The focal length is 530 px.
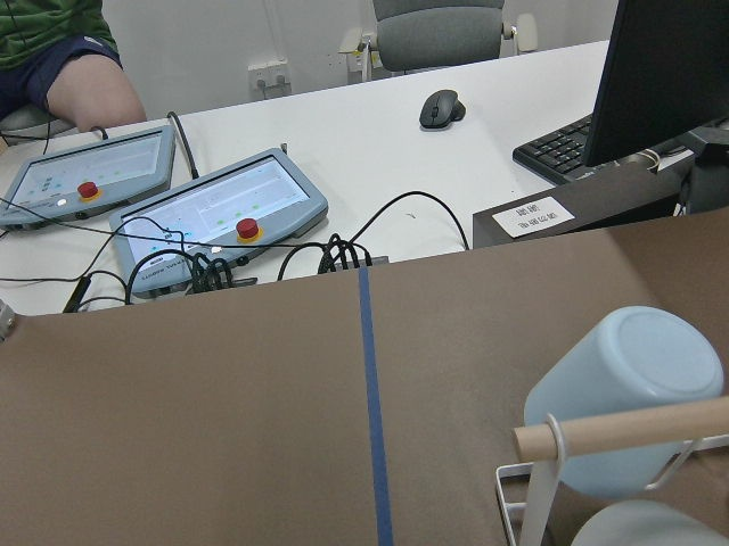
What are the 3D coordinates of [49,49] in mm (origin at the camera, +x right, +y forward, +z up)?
(-769, 1274, 540)

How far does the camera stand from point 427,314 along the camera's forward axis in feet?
1.592

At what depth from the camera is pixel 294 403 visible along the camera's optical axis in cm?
43.6

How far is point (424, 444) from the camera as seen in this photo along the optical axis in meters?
0.394

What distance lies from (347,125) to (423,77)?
0.723 feet

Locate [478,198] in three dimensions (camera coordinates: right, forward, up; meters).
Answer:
(0.165, 0.771, 0.107)

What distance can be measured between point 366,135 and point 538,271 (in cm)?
53.7

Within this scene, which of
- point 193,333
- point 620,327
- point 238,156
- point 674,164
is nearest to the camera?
point 620,327

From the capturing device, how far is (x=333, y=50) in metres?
2.278

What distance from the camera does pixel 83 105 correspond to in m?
1.205

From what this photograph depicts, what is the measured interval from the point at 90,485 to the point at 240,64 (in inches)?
85.30

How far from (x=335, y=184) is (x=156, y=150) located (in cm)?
36.5

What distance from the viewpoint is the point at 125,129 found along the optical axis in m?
1.098

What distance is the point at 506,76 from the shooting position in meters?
1.037

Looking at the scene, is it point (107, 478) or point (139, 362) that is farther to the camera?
point (139, 362)

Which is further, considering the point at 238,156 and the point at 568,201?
the point at 238,156

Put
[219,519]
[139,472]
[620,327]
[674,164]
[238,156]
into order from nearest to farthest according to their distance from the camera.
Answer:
1. [620,327]
2. [219,519]
3. [139,472]
4. [674,164]
5. [238,156]

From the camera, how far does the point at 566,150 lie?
79.5 cm

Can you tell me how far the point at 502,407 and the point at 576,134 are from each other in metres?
0.571

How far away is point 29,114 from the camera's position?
135.0 cm

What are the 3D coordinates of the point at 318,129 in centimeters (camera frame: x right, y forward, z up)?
(-9.0, 99.7, 27.0)

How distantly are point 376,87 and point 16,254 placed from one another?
72.6cm

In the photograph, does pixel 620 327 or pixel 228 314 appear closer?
pixel 620 327
